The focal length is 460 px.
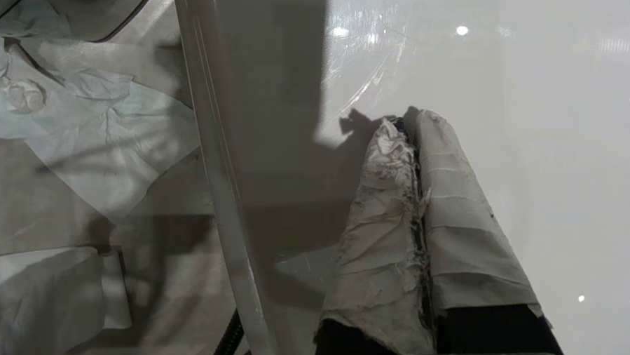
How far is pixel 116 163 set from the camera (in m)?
0.562

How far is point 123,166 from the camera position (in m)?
0.565

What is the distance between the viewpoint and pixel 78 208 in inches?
23.03

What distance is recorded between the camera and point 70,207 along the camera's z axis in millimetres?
581

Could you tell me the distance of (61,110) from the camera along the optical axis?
1.781 ft

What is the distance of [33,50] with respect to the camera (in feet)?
1.649

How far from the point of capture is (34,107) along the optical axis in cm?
53.5
